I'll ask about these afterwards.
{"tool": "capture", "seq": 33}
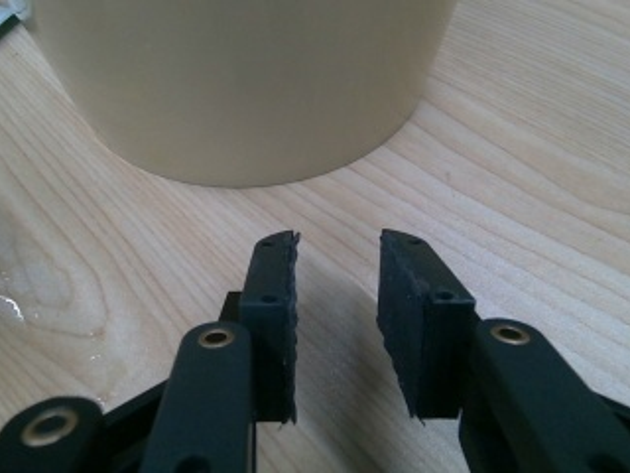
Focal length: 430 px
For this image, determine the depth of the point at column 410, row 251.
8.3 cm
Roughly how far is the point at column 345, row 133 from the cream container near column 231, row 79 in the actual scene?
4.0 cm
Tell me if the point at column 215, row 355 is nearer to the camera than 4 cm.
no
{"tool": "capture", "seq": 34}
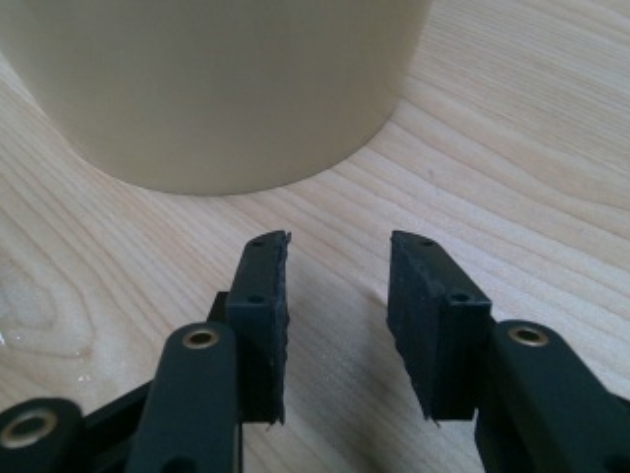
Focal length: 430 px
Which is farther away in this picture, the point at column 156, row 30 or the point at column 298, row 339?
the point at column 298, row 339
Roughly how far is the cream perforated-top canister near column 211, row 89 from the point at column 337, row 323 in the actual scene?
6.5 cm
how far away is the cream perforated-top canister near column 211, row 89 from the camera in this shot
9.8 cm
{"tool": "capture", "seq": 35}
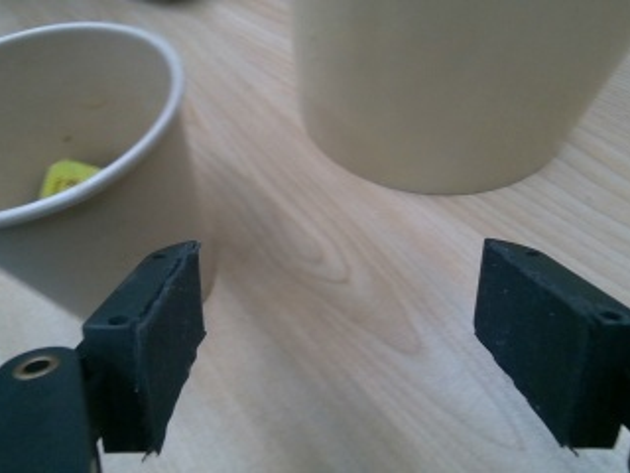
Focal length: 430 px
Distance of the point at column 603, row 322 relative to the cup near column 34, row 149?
15.6 cm
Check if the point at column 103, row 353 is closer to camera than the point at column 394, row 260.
yes
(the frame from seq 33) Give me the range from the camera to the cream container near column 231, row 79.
9.9 cm
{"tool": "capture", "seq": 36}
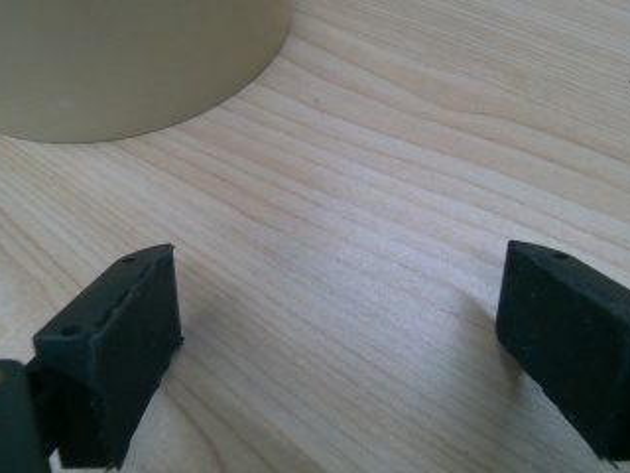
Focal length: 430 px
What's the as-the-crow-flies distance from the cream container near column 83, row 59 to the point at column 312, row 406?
10.0 cm
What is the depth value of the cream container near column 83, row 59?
10.5 cm
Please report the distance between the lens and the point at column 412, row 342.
10.2 cm
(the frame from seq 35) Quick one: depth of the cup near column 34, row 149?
13.4 cm
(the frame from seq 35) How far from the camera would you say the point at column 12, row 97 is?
12.3 cm
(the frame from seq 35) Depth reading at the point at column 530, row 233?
17.3 cm
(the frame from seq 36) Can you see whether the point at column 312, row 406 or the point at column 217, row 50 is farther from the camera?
the point at column 217, row 50
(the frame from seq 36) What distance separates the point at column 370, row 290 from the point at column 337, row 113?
6.1 cm
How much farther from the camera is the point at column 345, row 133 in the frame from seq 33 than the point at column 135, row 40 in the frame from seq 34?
4.0 cm
